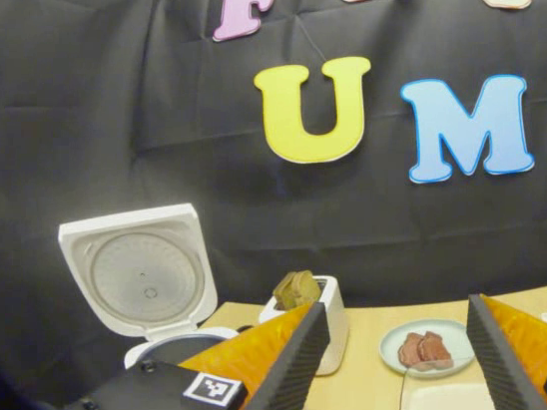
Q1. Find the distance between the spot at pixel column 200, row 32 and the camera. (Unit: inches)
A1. The spot at pixel column 200, row 32 sits about 40 inches away.

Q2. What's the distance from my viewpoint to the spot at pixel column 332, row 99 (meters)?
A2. Roughly 0.88 meters.

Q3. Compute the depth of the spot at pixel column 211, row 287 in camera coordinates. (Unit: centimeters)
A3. The depth is 60 centimeters.

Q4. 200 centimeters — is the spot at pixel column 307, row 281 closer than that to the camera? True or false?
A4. true

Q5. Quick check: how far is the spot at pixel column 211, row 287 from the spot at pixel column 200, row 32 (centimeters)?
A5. Roughly 100 centimeters in a straight line.

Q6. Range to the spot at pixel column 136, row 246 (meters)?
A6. It's roughly 0.51 meters from the lens.

